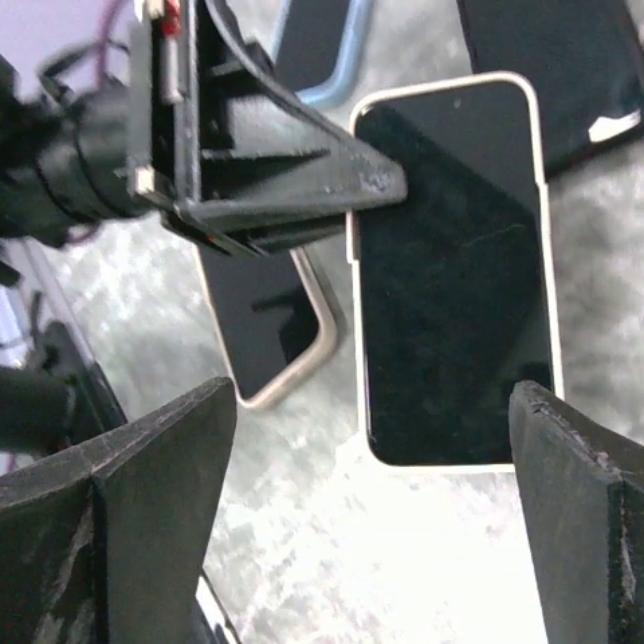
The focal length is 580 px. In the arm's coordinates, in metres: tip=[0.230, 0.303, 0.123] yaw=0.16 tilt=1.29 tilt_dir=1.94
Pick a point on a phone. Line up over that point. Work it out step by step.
Phone: at (450, 251)
Where the gripper would land: (549, 443)
Error right in the image ≈ -0.011 m
Error up in the image ≈ 0.067 m
Image right, in the arm's axes = (cos(yaw), sin(yaw)) = (cos(0.16), sin(0.16)) = (0.987, 0.159)
Image up, in the arm's axes = (-sin(yaw), cos(yaw)) = (-0.159, 0.987)
Move = error right · image right + error up · image up = -0.011 · (0.987, 0.159) + 0.067 · (-0.159, 0.987) = (-0.022, 0.064) m
Goal = tip + move = (0.230, 0.303) + (-0.022, 0.064) = (0.208, 0.367) m
Distance to move = √((-0.022)² + 0.064²) = 0.068 m
Lined up to begin with (within 0.02 m)? 0.068 ≥ 0.02, so no
